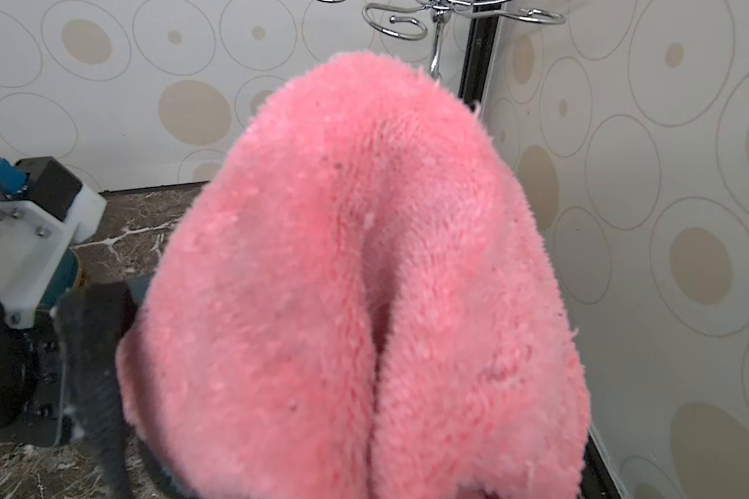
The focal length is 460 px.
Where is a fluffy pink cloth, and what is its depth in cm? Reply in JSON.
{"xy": [353, 387], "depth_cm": 7.7}
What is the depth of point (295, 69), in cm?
68.0
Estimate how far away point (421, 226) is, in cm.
8.9
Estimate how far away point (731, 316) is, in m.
0.344
